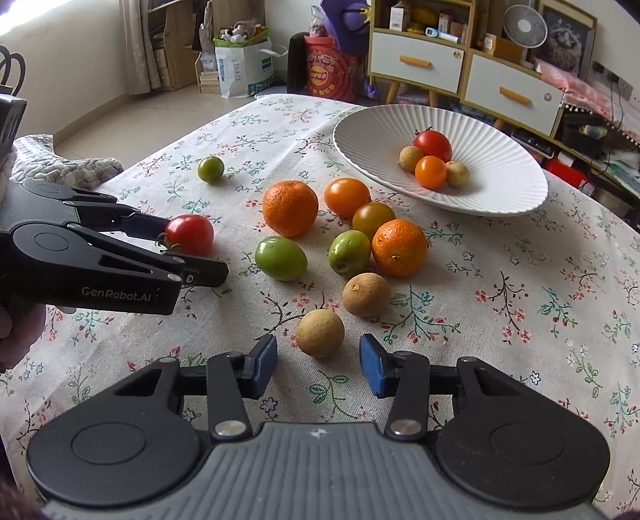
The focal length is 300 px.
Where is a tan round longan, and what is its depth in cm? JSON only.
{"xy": [320, 333], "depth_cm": 15.2}
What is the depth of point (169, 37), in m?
1.38
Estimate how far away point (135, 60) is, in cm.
139.6
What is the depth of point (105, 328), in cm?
17.2
